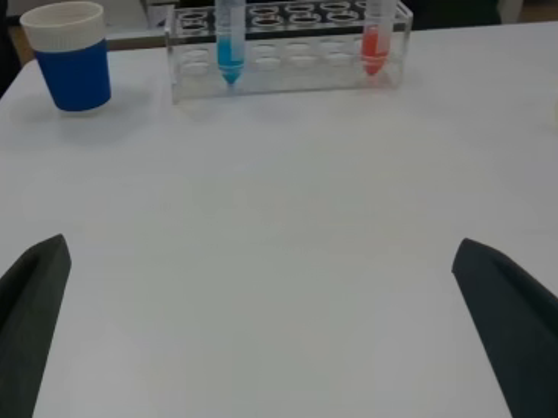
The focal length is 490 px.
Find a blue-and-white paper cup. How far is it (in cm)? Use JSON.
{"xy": [64, 28], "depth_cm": 43.8}
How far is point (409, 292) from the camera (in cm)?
30.4
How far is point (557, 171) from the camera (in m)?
0.387
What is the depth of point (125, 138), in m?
0.465
